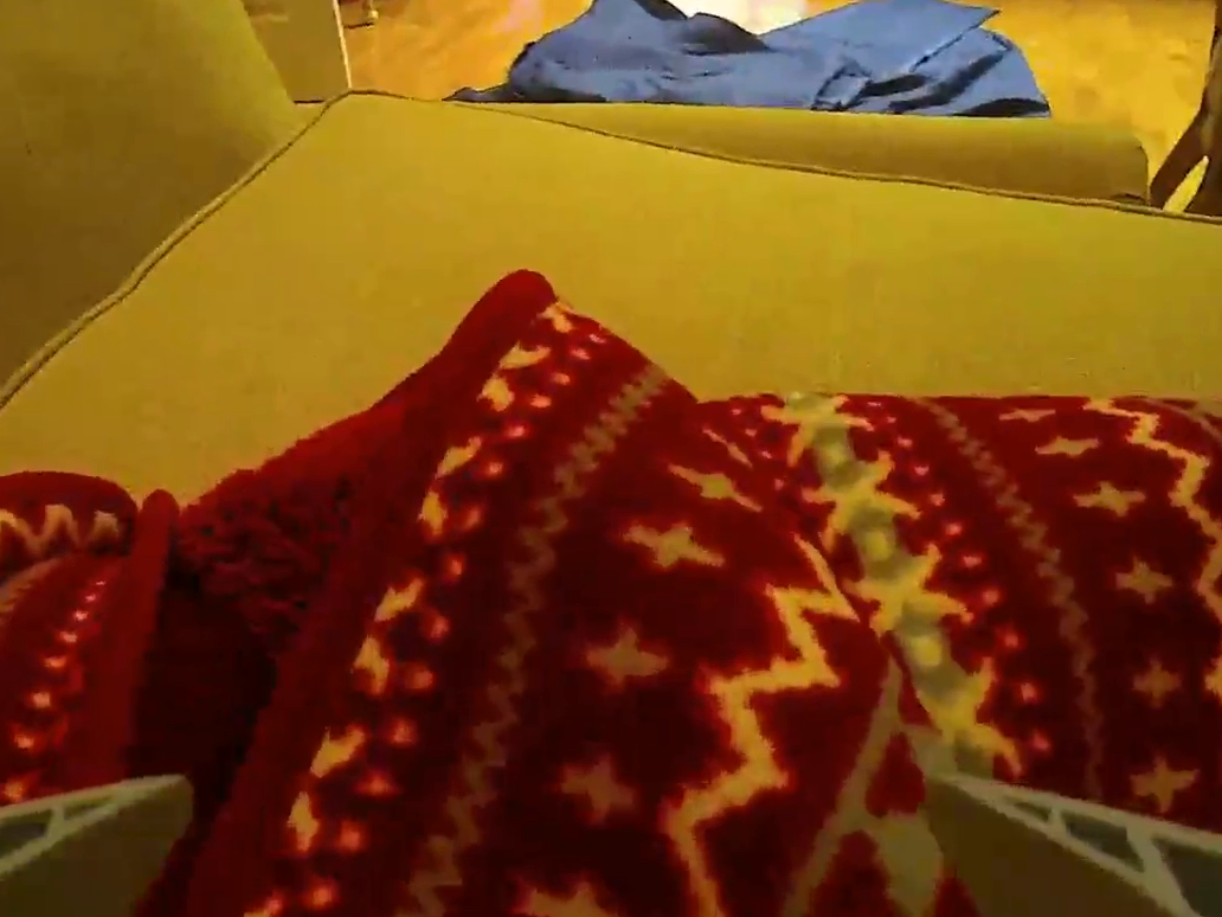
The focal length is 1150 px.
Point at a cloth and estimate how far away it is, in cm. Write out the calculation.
Pixel: (908, 51)
Opposite edges: (536, 41), (1024, 56)
Size in pixels = √((1024 - 536)² + (56 - 41)²) = 488 px
Actual size ≈ 115.7 cm
Depth = focal length · actual size / size in pixels = 1150 · 115.7 / 488 = 272.7 cm
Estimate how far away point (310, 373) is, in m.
0.472
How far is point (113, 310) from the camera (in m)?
0.528
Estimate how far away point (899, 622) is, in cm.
19.2
